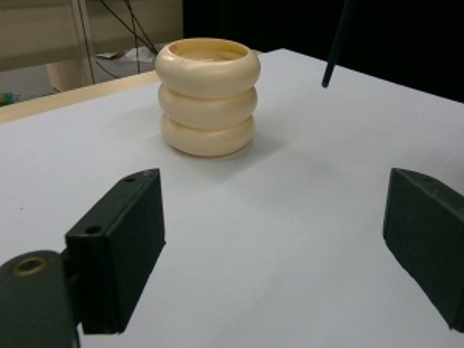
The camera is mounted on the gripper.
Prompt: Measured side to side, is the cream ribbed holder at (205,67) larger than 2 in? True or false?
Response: True.

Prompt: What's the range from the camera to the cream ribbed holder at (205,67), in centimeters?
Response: Approx. 29.5 cm.

